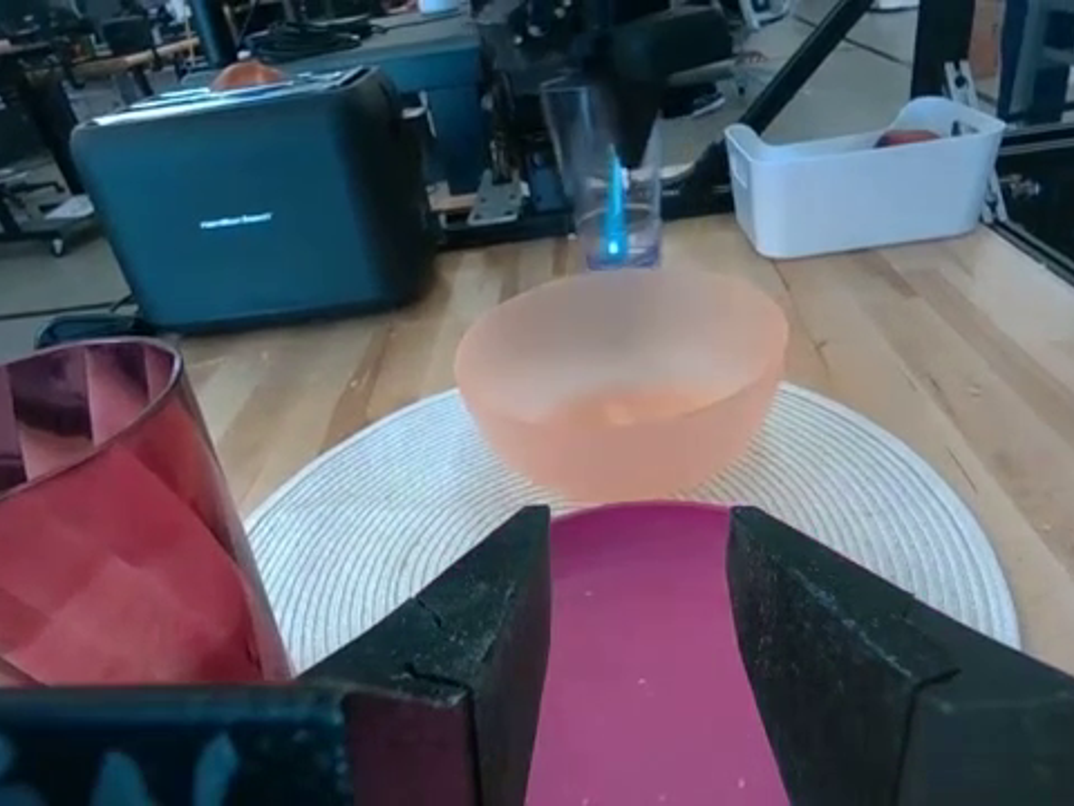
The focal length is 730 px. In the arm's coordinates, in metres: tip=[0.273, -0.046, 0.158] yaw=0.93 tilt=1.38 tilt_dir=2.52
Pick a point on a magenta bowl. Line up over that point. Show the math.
Magenta bowl: pixel (636, 628)
Spot straight below the gripper: below the picture
Error right in the picture: about -0.003 m
Error up in the picture: about 0.128 m
Picture right, in the arm's axes = (cos(yaw), sin(yaw)) = (cos(0.93), sin(0.93)) = (0.598, 0.802)
Picture up, in the arm's axes = (-sin(yaw), cos(yaw)) = (-0.802, 0.598)
Move = error right * picture right + error up * picture up = -0.003 * (0.598, 0.802) + 0.128 * (-0.802, 0.598) = (-0.104, 0.074) m
Goal = tip + move = (0.273, -0.046) + (-0.104, 0.074) = (0.169, 0.028) m
Length of the move = sqrt((-0.104)^2 + 0.074^2) = 0.128 m
Lined up before the move (within 0.02 m)? 0.128 >= 0.02, so no
